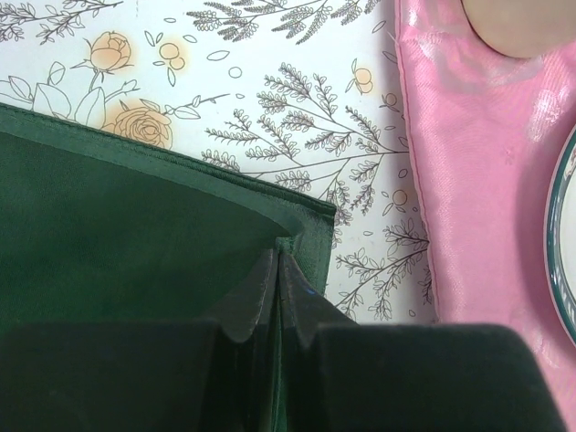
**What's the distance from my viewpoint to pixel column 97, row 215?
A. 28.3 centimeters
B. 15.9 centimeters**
B.

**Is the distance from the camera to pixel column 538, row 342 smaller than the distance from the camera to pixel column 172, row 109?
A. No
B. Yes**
A.

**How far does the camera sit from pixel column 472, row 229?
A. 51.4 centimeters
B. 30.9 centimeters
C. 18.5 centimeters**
C.

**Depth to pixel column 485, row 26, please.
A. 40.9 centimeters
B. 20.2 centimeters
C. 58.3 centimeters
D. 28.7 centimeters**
B.

